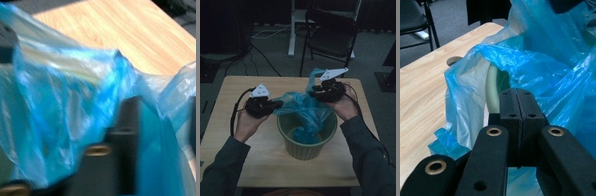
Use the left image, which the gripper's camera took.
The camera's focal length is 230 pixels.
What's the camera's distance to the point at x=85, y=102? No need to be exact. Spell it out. sixteen centimetres
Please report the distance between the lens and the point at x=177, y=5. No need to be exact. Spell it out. one hundred fifty centimetres
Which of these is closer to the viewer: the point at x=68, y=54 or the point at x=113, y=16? the point at x=68, y=54
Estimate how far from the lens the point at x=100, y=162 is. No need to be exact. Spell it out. six centimetres
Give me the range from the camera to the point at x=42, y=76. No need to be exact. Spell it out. sixteen centimetres
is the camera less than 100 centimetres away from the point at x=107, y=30 yes
